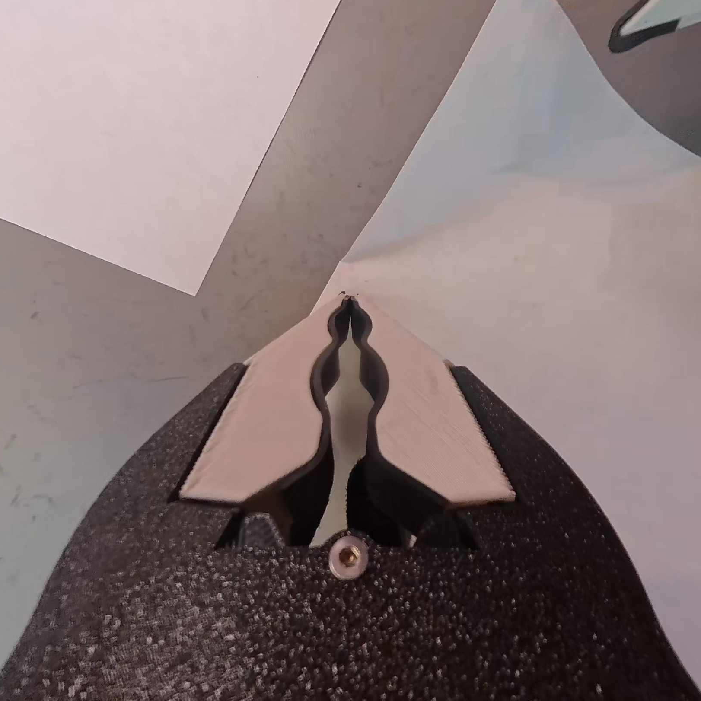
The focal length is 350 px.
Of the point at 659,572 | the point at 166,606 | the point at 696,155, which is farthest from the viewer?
the point at 696,155

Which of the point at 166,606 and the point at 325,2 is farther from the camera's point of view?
the point at 325,2

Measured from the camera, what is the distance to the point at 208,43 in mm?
167

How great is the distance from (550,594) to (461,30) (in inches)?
9.15

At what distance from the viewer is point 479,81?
167 mm

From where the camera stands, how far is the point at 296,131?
0.163m

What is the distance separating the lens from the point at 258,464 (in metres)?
0.071

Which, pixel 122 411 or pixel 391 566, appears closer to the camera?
pixel 391 566

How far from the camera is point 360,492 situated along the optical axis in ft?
0.472

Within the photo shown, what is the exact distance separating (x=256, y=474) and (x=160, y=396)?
99mm

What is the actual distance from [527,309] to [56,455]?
20.7 cm

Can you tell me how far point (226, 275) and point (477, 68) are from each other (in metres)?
0.160

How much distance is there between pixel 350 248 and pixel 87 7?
7.10 inches

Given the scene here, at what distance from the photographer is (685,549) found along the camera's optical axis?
14.2 centimetres

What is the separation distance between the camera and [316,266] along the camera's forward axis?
15.5cm

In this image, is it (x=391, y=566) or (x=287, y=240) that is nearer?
(x=391, y=566)

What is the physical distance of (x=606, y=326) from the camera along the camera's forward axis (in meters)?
0.153

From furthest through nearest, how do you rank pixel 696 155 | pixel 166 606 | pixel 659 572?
1. pixel 696 155
2. pixel 659 572
3. pixel 166 606

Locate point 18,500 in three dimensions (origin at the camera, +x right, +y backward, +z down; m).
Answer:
(-0.131, -0.142, 0.059)

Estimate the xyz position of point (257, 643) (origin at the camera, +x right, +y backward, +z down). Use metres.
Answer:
(-0.012, -0.045, 0.037)

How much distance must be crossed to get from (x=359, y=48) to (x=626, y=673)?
0.229m

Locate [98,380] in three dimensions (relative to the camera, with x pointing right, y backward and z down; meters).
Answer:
(-0.105, -0.148, 0.012)

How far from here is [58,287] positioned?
15.2cm
